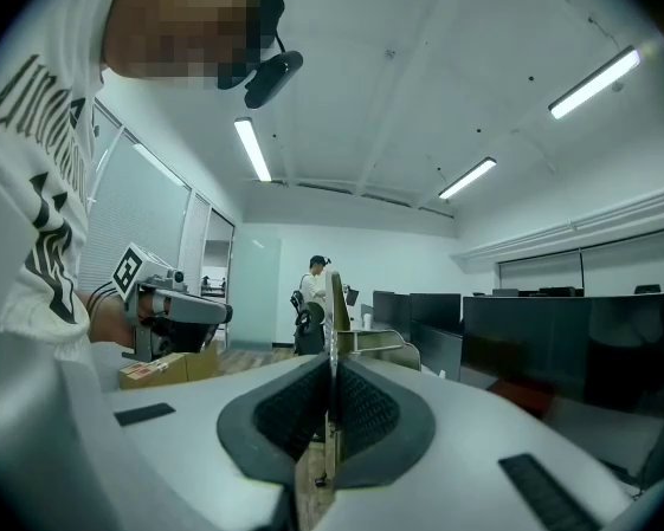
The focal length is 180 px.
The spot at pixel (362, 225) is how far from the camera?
It's 12.2ft away.
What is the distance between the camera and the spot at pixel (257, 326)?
Its depth is about 10.2ft.
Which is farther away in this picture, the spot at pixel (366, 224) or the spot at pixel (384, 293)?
I'd go with the spot at pixel (366, 224).
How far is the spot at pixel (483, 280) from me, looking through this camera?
Maybe 10.9ft.
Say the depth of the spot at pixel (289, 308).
The camera is 10.7ft from the spot at pixel (289, 308).
